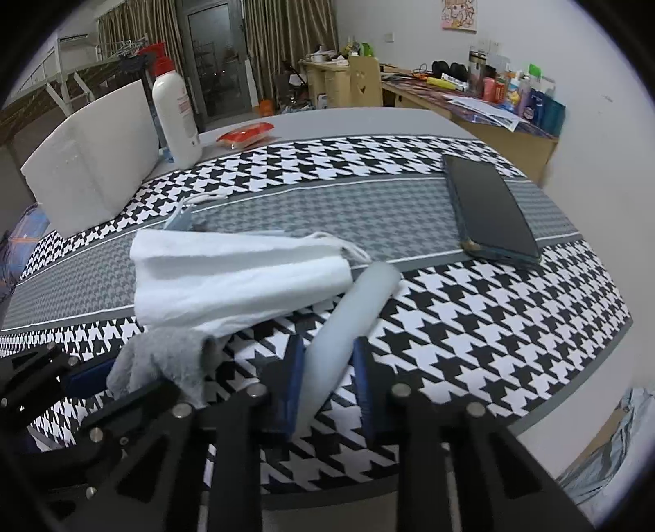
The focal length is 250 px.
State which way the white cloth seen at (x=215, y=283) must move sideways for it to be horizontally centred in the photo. right
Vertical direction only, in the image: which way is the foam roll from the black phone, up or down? down
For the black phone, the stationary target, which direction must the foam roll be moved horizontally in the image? right
